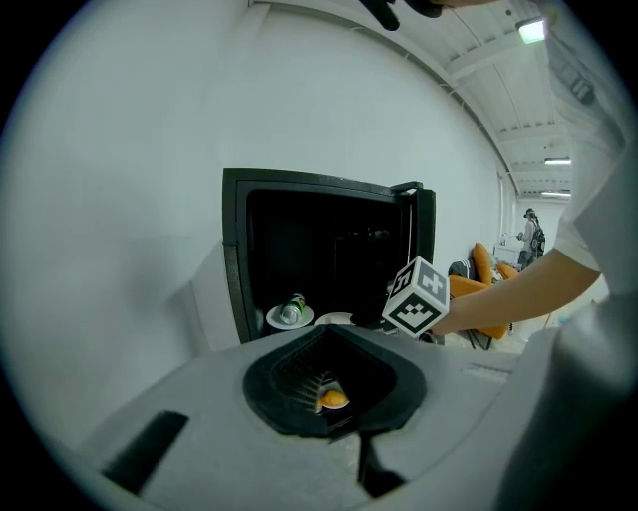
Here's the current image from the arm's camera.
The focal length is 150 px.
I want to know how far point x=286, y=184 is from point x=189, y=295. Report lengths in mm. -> approximately 620mm
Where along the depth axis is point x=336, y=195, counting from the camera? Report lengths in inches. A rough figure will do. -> approximately 10in
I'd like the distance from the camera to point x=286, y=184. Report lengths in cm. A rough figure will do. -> approximately 21cm
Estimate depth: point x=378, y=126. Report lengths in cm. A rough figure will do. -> approximately 68cm
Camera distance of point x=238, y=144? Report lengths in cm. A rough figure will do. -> approximately 48cm
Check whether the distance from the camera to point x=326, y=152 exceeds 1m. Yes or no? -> no
